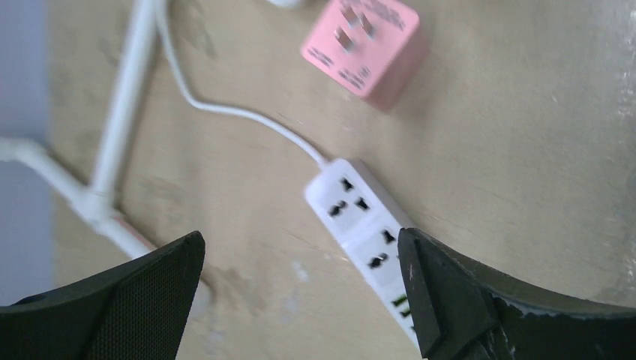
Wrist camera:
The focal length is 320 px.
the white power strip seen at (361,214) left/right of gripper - right
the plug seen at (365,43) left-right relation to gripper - right
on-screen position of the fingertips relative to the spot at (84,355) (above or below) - above
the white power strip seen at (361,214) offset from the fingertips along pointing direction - 6.4 cm
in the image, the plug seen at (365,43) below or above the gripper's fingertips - above
